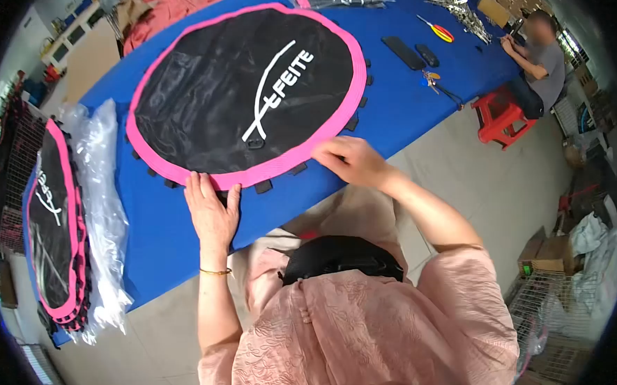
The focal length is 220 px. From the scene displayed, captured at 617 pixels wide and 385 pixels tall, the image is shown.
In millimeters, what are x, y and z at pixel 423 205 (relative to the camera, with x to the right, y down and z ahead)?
(198, 24, 334)

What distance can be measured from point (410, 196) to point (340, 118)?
0.785ft

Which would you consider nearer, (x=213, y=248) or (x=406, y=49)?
(x=213, y=248)

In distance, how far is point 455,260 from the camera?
0.882ft

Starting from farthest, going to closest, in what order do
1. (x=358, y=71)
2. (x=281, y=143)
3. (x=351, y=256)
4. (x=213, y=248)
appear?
1. (x=358, y=71)
2. (x=281, y=143)
3. (x=351, y=256)
4. (x=213, y=248)

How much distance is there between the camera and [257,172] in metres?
0.43

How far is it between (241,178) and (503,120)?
2.13m

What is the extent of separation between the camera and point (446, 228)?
1.024 ft

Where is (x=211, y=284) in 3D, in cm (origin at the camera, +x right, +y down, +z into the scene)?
(-18.1, 17.2, 34.6)

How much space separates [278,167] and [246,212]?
11.6 cm

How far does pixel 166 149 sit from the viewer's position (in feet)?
1.47

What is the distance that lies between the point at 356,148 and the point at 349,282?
0.22 m

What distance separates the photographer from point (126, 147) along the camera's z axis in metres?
0.44

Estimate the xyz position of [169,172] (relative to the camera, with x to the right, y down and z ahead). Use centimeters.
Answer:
(-32.7, -4.5, 42.8)

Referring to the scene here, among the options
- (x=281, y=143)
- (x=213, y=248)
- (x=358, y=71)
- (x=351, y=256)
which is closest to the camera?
(x=213, y=248)

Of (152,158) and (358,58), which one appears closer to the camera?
(152,158)

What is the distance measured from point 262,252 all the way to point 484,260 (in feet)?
1.65

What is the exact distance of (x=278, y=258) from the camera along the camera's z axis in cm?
53.2

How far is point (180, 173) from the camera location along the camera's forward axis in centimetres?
42.8

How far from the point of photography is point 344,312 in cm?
22.9

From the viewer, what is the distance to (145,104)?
466mm

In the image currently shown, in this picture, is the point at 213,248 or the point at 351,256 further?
the point at 351,256

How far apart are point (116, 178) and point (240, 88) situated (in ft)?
1.45
